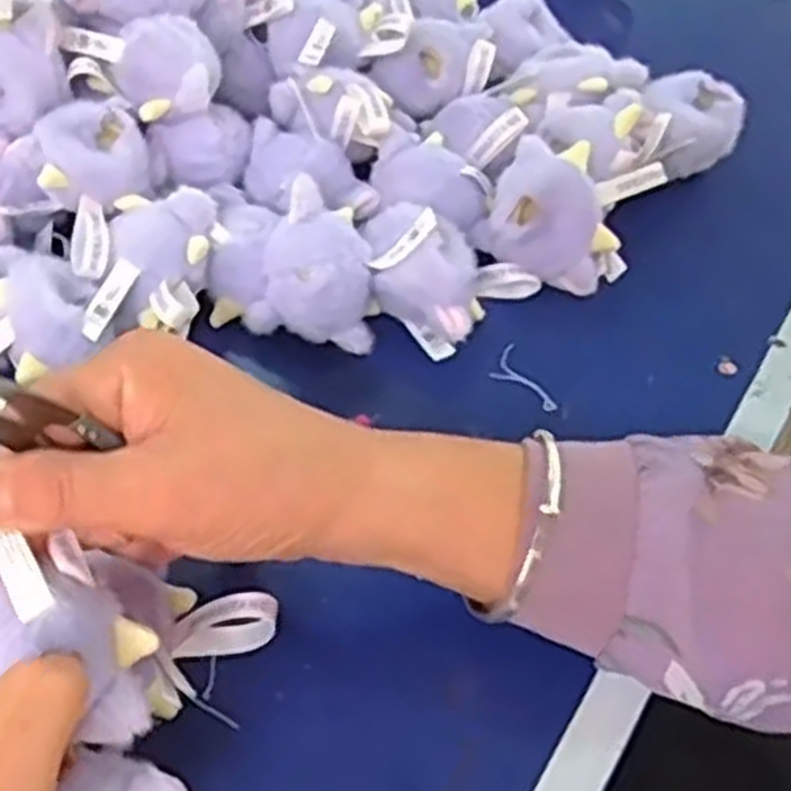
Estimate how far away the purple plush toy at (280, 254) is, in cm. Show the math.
Edge pixels: (303, 172), (303, 339)
Physical size ≈ 7.8 cm
Size in pixels = 339 − 172 = 167 px
Focal length ≈ 990 px
Depth = focal length × physical size / size in pixels = 990 × 7.8 / 167 = 46.2 cm
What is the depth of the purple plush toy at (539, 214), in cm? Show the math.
Edge pixels: (576, 143), (576, 296)
Physical size ≈ 7.3 cm
Size in pixels = 296 − 143 = 153 px
Depth = focal length × physical size / size in pixels = 990 × 7.3 / 153 = 47.2 cm
